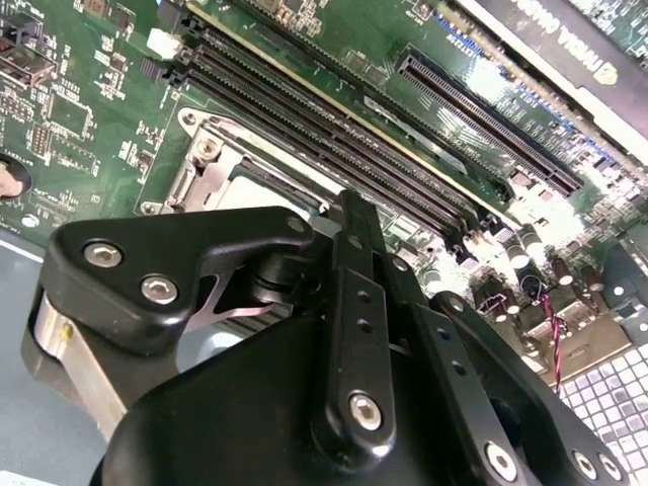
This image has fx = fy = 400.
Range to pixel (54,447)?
approximately 169 millimetres
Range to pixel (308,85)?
approximately 122 millimetres
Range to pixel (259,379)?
approximately 67 millimetres
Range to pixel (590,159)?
approximately 162 millimetres
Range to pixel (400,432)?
approximately 69 millimetres
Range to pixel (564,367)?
approximately 196 millimetres
